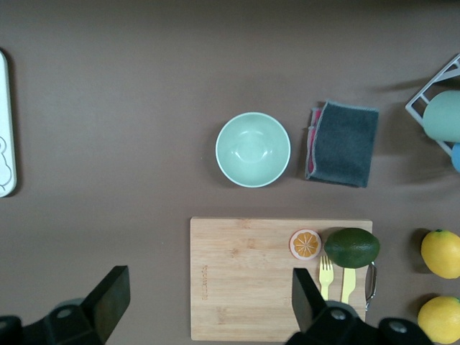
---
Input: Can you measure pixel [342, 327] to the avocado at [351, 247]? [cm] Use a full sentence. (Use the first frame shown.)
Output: The 3D distance between pixel [342, 327] and the avocado at [351, 247] comes to 38.5cm.
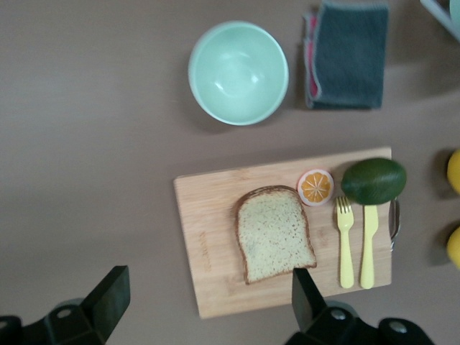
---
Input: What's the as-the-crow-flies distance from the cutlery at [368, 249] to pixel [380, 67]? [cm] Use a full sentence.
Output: The real-world distance between the cutlery at [368, 249] and pixel [380, 67] is approximately 27.9cm.
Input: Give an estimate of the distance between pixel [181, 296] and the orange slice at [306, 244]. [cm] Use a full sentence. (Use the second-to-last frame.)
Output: The distance separating pixel [181, 296] and the orange slice at [306, 244] is roughly 25.6cm.
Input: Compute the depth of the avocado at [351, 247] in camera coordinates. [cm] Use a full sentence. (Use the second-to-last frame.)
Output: Seen from the camera, the avocado at [351, 247] lies at a depth of 44.5cm.
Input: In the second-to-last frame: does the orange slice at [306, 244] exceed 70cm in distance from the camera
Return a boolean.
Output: false
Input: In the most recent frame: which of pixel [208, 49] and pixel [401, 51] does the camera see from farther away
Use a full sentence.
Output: Of the two, pixel [208, 49] and pixel [401, 51], the farther is pixel [401, 51].
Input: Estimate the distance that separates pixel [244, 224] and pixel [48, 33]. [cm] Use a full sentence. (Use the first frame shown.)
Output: Taking depth into account, pixel [244, 224] and pixel [48, 33] are 47.6cm apart.
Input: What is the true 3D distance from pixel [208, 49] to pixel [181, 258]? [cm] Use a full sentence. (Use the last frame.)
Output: In the real scene, pixel [208, 49] and pixel [181, 258] are separated by 31.0cm, point to point.
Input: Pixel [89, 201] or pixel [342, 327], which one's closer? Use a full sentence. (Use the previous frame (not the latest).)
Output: In the comparison between pixel [342, 327] and pixel [89, 201], the closer to the camera is pixel [342, 327].
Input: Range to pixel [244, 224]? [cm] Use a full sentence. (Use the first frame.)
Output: The estimated depth of pixel [244, 224] from the camera is 49.9cm.
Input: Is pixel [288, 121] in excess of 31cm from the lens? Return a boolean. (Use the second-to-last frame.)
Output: true
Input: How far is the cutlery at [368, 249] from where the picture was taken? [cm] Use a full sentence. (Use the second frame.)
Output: The camera's distance to the cutlery at [368, 249] comes out to 44.5cm.
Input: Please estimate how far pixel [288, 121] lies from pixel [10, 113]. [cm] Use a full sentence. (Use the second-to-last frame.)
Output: The segment joining pixel [288, 121] and pixel [10, 113] has a length of 49.1cm.
